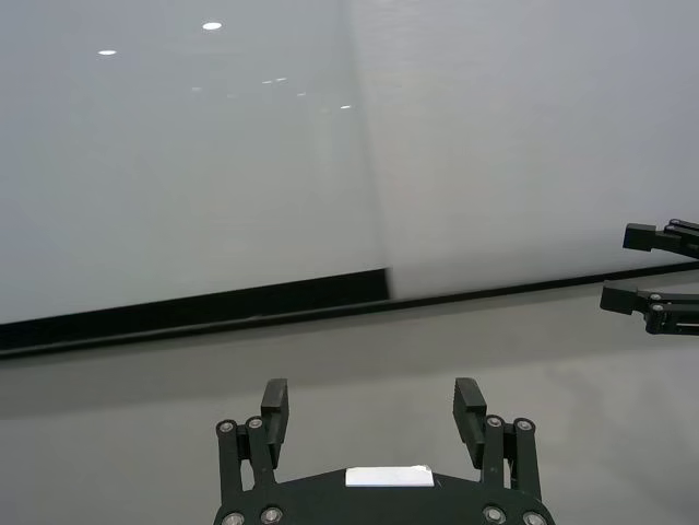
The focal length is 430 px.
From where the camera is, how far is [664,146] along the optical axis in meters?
0.63

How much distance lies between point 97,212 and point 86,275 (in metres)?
0.10

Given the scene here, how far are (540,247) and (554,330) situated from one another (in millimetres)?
141

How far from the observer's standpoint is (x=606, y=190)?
0.61 meters

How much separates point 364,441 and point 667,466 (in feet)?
1.77

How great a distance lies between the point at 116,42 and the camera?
561 millimetres

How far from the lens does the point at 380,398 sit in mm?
579

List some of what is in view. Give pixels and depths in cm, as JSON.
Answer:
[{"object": "grey wall", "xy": [220, 197], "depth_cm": 61.9}]

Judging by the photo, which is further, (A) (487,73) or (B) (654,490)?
(B) (654,490)

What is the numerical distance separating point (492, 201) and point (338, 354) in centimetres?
28.7

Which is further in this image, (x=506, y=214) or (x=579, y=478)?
(x=579, y=478)

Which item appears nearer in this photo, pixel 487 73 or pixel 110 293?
pixel 487 73

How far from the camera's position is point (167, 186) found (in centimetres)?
60.6

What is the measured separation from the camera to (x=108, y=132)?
0.59m

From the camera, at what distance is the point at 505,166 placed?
550mm

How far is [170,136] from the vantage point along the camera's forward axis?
590mm

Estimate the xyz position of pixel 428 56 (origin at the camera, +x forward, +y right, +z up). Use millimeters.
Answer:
(517, 102, 255)

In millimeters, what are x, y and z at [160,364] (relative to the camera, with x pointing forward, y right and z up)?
(586, -253, -134)
